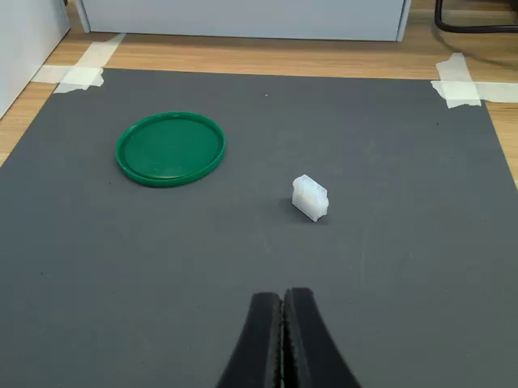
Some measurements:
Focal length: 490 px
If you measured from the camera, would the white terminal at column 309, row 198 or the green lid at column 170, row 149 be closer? The white terminal sits closer.
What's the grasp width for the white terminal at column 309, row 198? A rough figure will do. Maybe 3cm.
